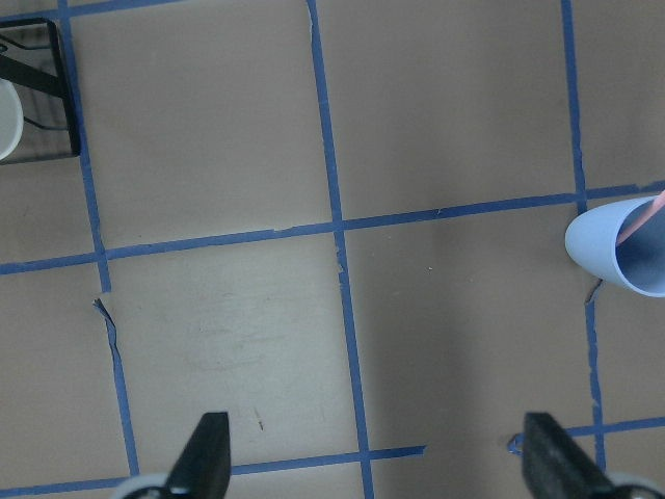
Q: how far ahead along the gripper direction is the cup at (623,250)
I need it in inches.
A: Looks like 12.2 inches.
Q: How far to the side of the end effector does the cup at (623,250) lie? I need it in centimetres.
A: 26.9 centimetres to the right, roughly.
